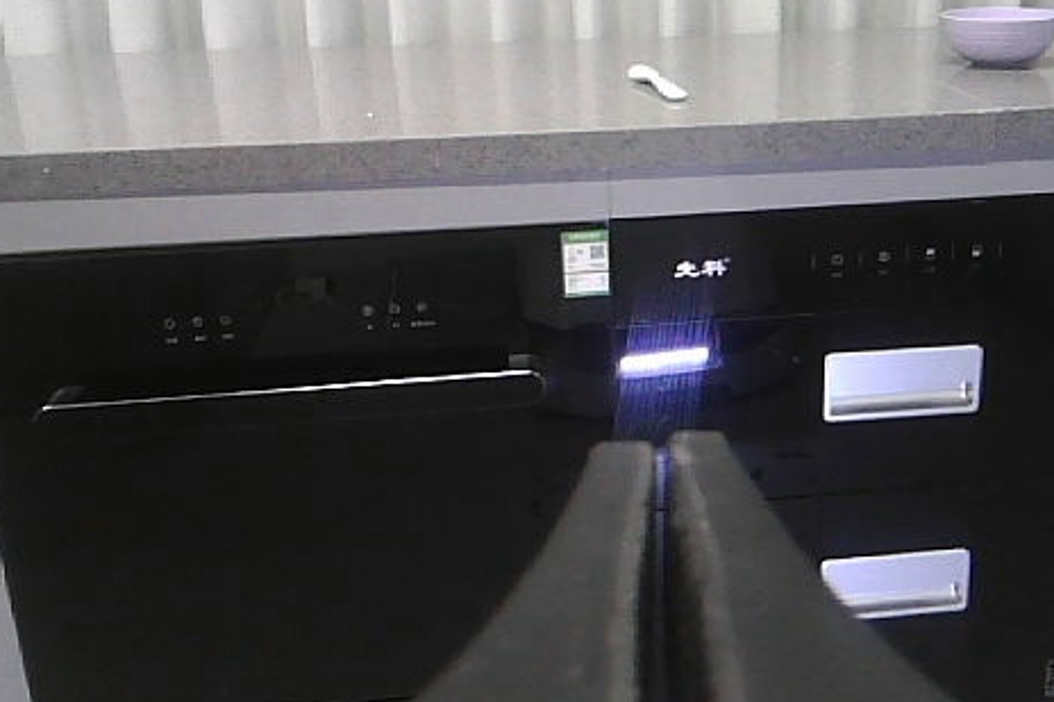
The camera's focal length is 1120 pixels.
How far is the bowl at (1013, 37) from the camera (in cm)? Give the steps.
Actual size ≈ 11.1 cm
Opposite edges: (948, 37), (1052, 37)
Apparent size = 1052 − 948 = 104 px
Distance = focal length × actual size ÷ apparent size = 1120 × 11.1 ÷ 104 = 119.5 cm
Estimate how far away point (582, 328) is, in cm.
108.4
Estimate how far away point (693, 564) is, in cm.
10.1
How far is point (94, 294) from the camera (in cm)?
100.6
